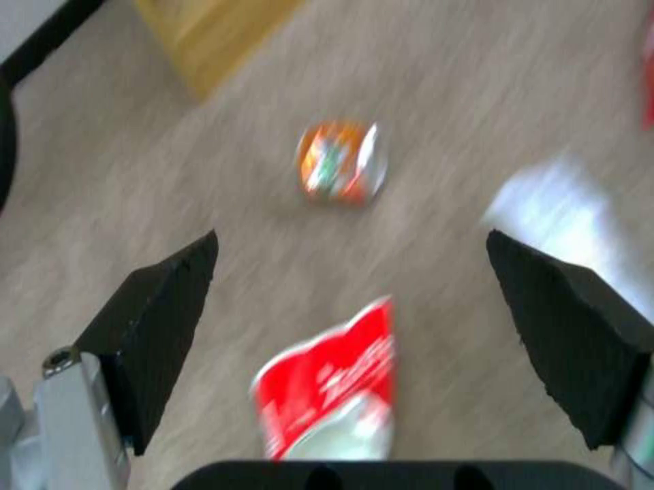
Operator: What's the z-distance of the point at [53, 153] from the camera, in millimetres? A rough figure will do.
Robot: Roughly 724 mm
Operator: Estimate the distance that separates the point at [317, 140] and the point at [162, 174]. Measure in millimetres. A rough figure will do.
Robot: Roughly 317 mm
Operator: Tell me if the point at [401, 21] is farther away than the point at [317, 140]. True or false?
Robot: True
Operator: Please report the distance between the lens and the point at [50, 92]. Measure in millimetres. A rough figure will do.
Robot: Roughly 836 mm
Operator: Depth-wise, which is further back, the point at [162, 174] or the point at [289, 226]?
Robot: The point at [162, 174]
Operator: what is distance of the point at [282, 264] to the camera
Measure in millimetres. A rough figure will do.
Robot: Roughly 424 mm
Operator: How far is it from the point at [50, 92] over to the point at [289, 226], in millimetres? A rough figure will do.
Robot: Roughly 810 mm
